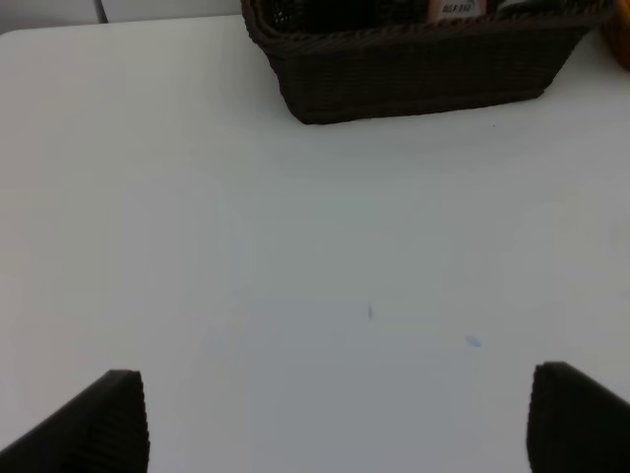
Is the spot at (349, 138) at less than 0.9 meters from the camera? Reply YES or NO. YES
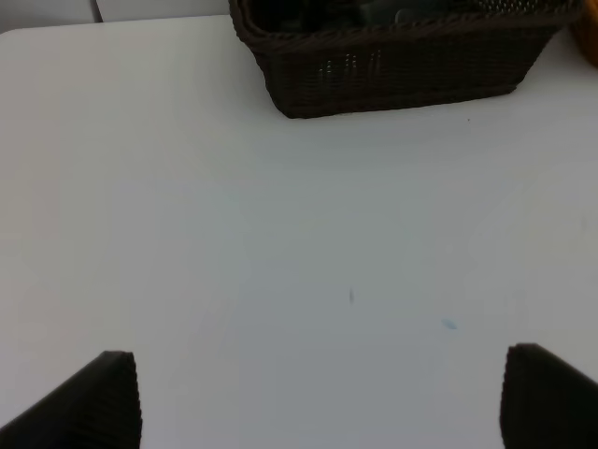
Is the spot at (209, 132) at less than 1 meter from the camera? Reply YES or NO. YES
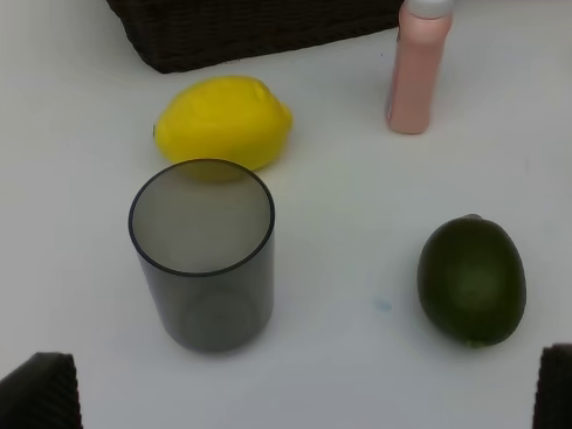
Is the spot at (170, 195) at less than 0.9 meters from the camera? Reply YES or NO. YES
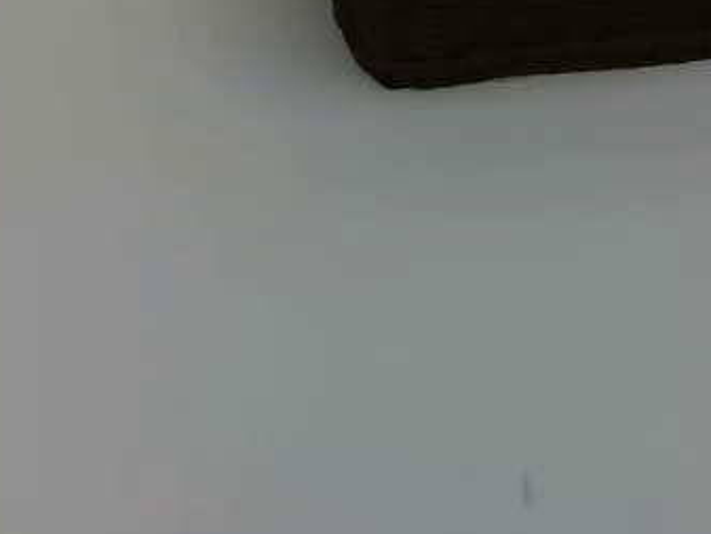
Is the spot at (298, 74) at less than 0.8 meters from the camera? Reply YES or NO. YES
